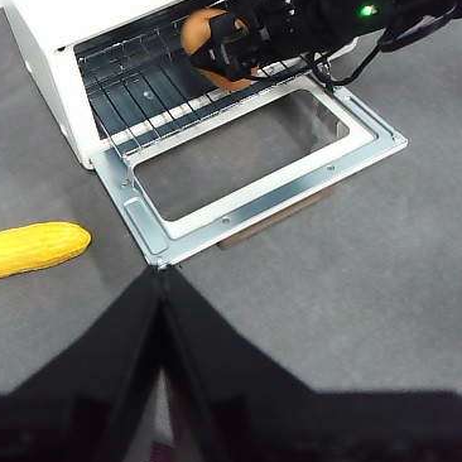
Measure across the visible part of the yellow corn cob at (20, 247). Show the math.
True size ≈ 4.3 cm
Endpoints: (16, 229), (26, 271)
Size in pixels = √((26 - 16)² + (271 - 229)²) = 43 px
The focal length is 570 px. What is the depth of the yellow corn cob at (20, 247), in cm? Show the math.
Distance = focal length · true size / size in pixels = 570 · 4.3 / 43 = 57.0 cm
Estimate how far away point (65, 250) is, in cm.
57.2
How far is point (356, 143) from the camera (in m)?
0.610
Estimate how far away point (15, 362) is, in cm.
53.2
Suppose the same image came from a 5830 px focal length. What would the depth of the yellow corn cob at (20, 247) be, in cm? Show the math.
Distance = focal length · true size / size in pixels = 5830 · 4.3 / 43 = 583.0 cm
